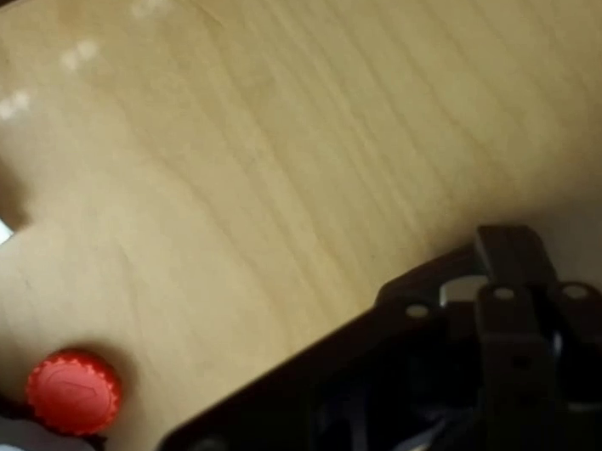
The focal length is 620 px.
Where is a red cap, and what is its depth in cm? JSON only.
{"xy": [74, 391], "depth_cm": 21.6}
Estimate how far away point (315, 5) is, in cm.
17.8
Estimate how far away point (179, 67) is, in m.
0.185
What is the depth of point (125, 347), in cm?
21.6
